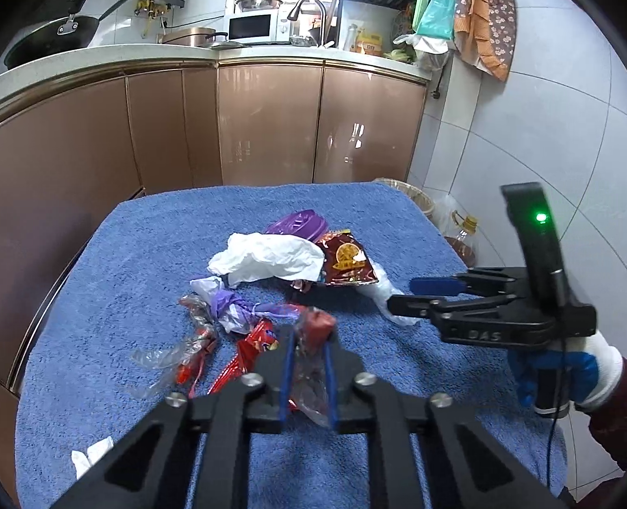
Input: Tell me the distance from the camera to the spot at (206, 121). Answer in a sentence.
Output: From the look of it, the spot at (206, 121) is 84.4 centimeters from the camera.
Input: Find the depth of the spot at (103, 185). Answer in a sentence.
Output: From the viewpoint of this photo, the spot at (103, 185) is 37.2 centimeters away.
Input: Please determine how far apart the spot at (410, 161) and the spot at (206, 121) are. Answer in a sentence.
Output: The direct distance between the spot at (410, 161) and the spot at (206, 121) works out to 93.0 centimeters.
